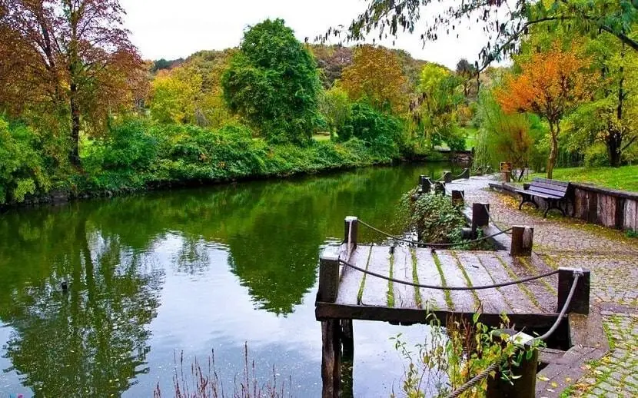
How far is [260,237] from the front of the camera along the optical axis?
16797 mm

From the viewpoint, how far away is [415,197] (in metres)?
20.8

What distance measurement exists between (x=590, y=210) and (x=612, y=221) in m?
0.90

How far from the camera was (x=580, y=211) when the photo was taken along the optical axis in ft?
43.1

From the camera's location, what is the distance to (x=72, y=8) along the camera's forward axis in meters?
25.1

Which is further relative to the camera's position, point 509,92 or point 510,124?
point 510,124

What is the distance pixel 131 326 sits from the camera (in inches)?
357

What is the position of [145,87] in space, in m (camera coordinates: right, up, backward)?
(-9.53, 6.15, -27.52)

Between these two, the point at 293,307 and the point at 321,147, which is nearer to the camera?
the point at 293,307

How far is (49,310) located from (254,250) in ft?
20.0

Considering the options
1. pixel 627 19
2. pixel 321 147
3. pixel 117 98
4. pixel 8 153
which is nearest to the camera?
pixel 627 19

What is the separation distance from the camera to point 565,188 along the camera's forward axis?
1320 cm

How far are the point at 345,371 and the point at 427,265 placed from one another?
6.95ft

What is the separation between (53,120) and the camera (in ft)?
78.5

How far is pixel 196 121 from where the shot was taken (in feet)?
148

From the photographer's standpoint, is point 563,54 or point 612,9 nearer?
point 612,9

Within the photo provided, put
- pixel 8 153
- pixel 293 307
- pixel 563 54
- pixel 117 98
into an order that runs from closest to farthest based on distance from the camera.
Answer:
pixel 293 307 < pixel 563 54 < pixel 8 153 < pixel 117 98

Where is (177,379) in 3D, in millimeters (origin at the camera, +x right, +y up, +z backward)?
(-1897, -2421, -6695)

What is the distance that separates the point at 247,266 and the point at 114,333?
4.72 metres

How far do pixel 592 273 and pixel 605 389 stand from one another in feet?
14.0

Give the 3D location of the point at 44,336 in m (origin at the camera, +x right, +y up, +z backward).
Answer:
(-4.70, -2.37, -8.59)

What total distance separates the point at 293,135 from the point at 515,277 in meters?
34.9

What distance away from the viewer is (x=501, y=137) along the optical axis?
93.2 ft
